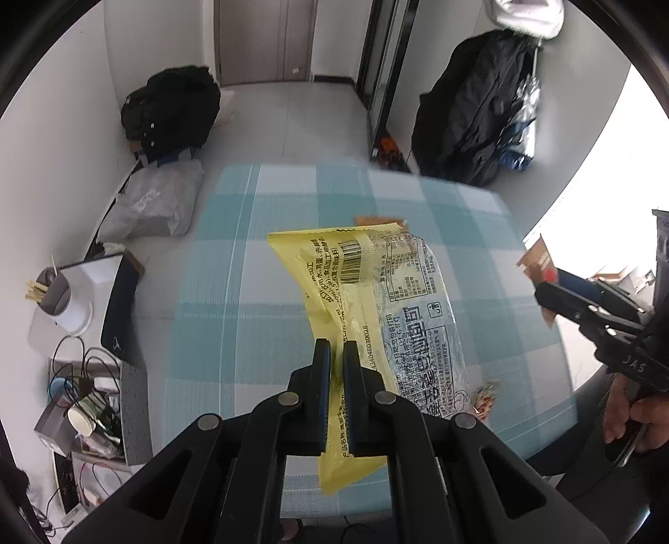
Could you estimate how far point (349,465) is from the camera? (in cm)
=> About 9.3 centimeters from the camera.
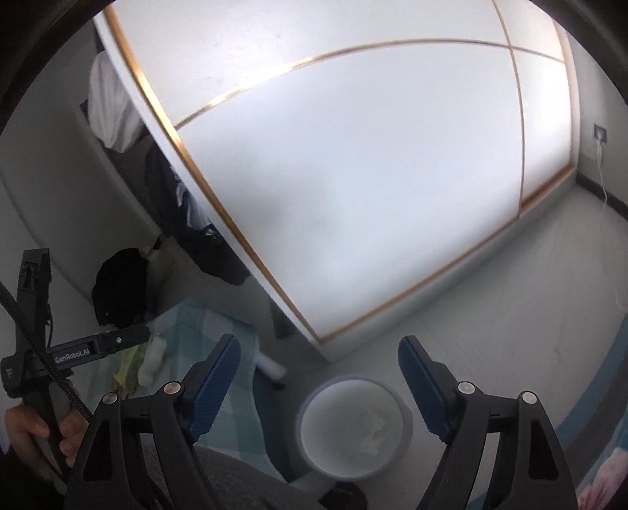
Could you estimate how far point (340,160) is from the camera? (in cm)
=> About 34.9 centimeters from the camera.
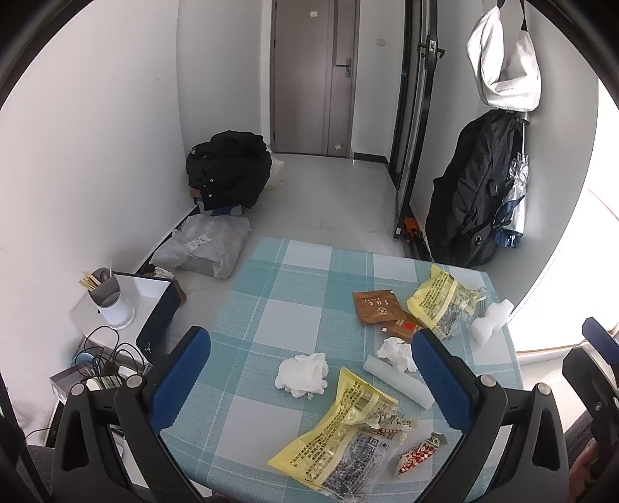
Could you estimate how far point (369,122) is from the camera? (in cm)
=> About 207.3 centimeters from the camera.
